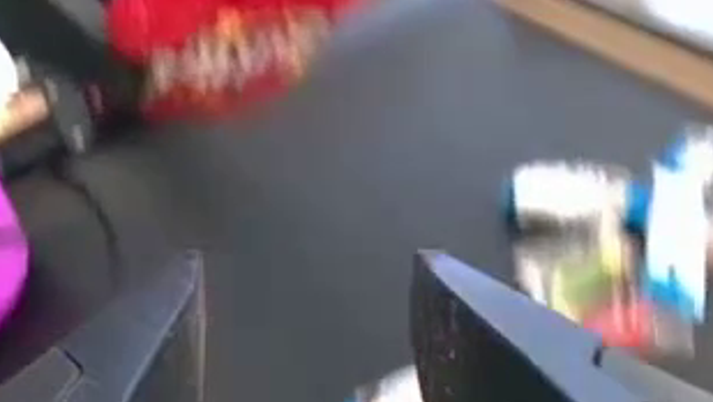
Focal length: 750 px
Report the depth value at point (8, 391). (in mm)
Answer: Roughly 61 mm
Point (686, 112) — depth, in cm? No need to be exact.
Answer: Roughly 55 cm
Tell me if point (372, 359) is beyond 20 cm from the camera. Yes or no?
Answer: Yes
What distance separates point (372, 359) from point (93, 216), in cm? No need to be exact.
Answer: Roughly 28 cm
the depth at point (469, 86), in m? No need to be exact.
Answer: Roughly 0.62 m
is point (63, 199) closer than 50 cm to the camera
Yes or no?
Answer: No
